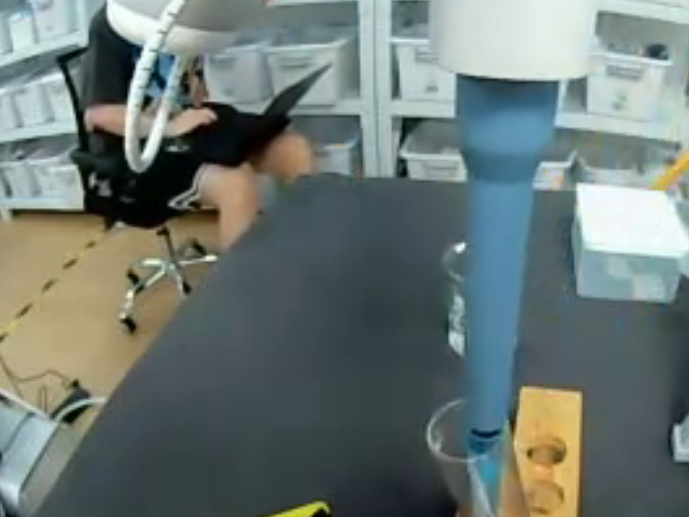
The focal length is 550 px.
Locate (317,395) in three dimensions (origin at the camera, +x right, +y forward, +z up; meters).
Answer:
(-0.025, 0.433, -0.107)

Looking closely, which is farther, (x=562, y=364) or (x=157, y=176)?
(x=157, y=176)

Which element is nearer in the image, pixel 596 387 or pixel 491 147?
pixel 491 147

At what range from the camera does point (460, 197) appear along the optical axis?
27.84 inches

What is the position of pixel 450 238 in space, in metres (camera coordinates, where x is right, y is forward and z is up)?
(0.119, 0.618, 0.022)

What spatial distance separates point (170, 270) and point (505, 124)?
6.634 feet

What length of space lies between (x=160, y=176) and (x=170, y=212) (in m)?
0.112

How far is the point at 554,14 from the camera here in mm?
65

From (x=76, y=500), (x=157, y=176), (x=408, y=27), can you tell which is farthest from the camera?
(x=408, y=27)

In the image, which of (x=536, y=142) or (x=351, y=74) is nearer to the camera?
(x=536, y=142)

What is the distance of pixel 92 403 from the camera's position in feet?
5.126

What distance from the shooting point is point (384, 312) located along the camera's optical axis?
51.5 centimetres

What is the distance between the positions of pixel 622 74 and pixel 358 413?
158.6 cm

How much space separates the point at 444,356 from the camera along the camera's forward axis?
451 millimetres

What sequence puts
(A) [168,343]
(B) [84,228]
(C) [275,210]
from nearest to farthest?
(A) [168,343], (C) [275,210], (B) [84,228]

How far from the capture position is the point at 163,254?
7.552 ft

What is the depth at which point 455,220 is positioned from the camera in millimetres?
654

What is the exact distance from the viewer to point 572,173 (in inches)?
77.48

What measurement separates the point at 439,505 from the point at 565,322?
0.223 metres

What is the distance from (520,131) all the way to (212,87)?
7.257 feet

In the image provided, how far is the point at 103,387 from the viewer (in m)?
1.639

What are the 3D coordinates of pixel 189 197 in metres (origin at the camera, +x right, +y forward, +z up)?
(-0.450, 1.527, 0.176)

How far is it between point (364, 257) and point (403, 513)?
0.320 m
